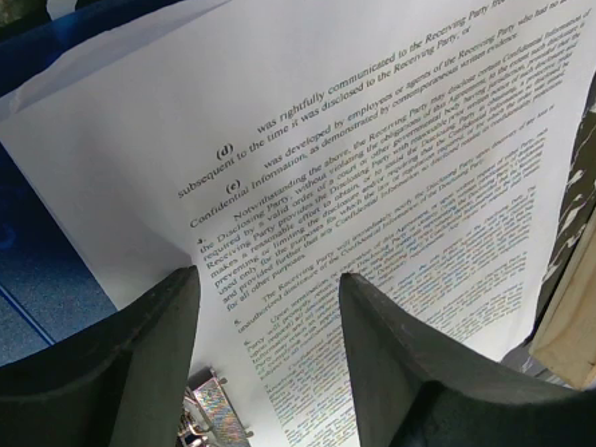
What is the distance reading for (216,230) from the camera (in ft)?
0.471

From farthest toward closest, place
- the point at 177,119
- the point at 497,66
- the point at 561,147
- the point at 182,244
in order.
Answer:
the point at 561,147, the point at 497,66, the point at 182,244, the point at 177,119

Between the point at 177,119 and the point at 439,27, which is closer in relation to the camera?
the point at 177,119

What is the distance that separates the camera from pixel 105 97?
10.2 centimetres

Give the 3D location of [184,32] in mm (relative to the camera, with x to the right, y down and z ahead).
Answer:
(-23, -39, 104)

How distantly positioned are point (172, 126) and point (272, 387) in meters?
0.132

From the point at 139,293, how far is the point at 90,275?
0.016 meters

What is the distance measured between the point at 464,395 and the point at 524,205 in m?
0.218

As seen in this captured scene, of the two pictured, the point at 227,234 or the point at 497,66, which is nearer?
the point at 227,234

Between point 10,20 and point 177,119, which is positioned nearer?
point 10,20

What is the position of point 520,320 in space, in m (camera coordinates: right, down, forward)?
(0.150, 0.066, 0.361)

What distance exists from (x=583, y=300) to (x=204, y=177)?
1.277 ft

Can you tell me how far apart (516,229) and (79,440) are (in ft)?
0.823

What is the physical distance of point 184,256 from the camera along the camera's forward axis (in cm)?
14.2

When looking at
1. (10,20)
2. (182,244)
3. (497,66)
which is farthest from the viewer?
(497,66)

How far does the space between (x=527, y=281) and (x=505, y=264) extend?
50mm

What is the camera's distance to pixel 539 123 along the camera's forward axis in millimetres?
219

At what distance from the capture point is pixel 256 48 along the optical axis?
0.116m

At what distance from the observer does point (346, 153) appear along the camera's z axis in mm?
157

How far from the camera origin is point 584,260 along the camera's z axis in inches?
15.85

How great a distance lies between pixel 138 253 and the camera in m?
0.132

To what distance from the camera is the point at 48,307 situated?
0.127 metres

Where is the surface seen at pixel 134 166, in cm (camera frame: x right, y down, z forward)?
(-3.7, -1.3, 11.6)
